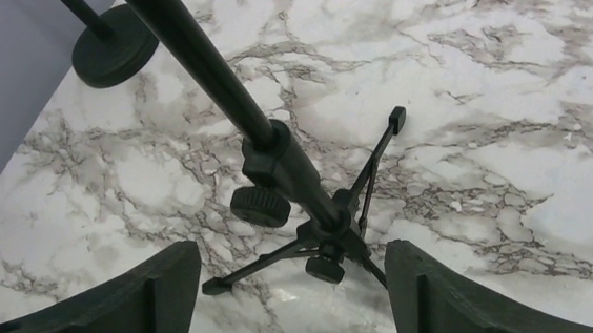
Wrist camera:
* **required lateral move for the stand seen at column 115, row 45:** Left.
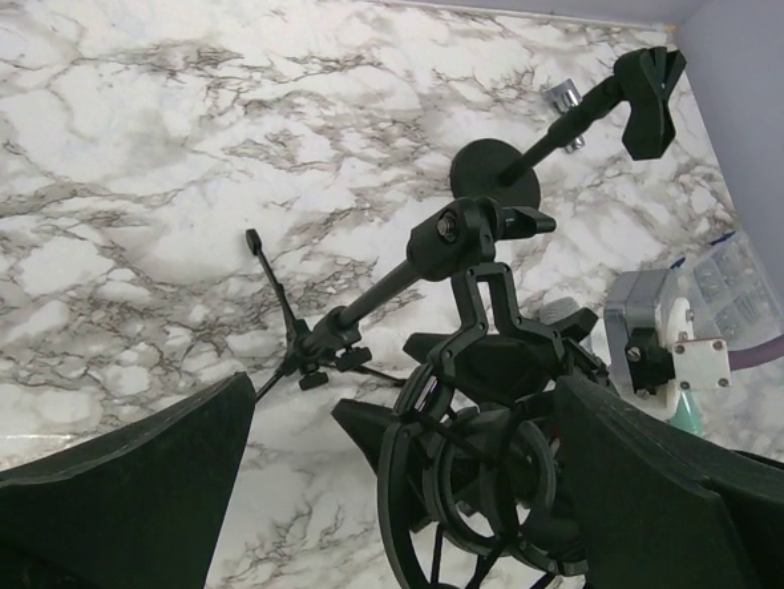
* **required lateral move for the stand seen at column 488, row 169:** Right.
